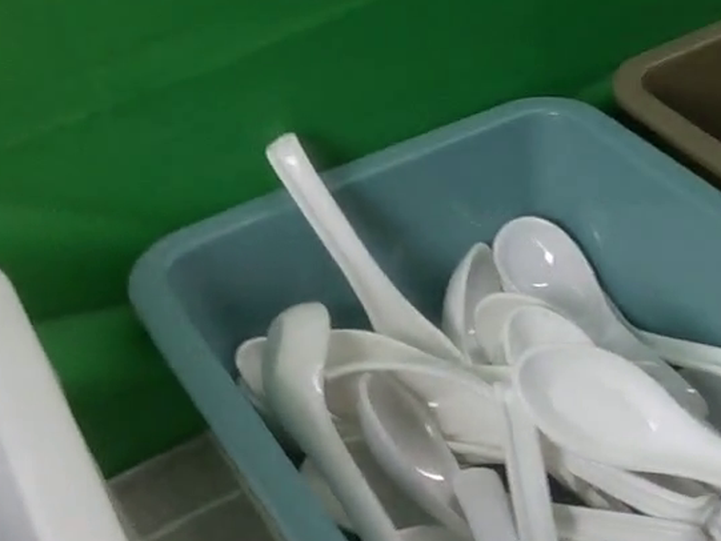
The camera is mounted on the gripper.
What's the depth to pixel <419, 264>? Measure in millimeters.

566 millimeters

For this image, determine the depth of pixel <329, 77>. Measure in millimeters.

518 millimeters

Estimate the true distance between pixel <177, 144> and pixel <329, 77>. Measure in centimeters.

7.0 centimeters

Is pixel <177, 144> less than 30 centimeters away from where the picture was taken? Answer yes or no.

no

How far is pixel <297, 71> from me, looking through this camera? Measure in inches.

20.0 inches

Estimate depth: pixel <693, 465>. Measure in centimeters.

42.7 centimeters

